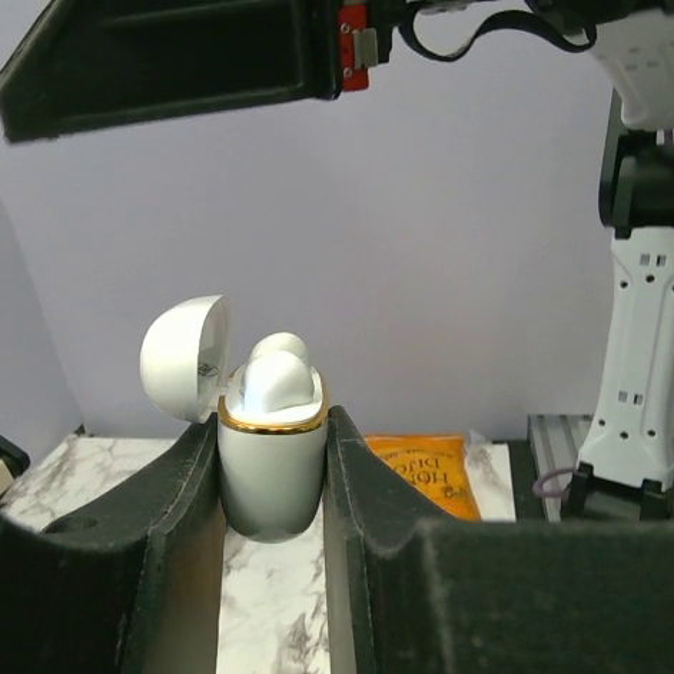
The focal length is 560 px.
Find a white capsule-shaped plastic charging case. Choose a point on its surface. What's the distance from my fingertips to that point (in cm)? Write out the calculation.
Where the fingertips would meet: pixel (277, 421), depth: about 14.9 cm
White capsule-shaped plastic charging case: pixel (274, 404), depth: about 11.0 cm
Forward = object depth - fingertip depth = 11.0 - 14.9 = -3.9 cm
Right of the fingertips: about 0.1 cm
Down from the fingertips: about -0.8 cm
Straight-line distance = sqrt(forward^2 + right^2 + down^2) = sqrt((-3.9)^2 + 0.1^2 + (-0.8)^2) = 4.0 cm
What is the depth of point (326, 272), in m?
0.763
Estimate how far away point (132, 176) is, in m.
0.775
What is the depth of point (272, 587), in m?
0.588
